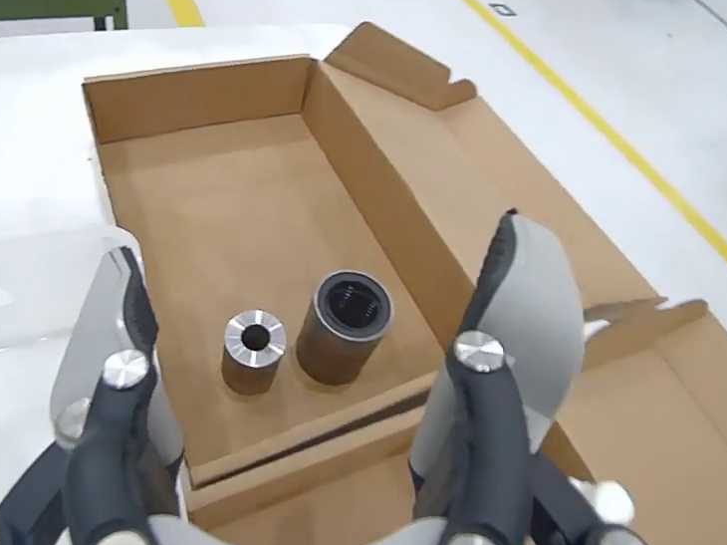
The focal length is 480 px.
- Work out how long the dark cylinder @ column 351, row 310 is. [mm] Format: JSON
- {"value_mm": 81}
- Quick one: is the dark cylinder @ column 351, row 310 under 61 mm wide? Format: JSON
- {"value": true}
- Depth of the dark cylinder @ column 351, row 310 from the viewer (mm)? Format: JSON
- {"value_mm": 321}
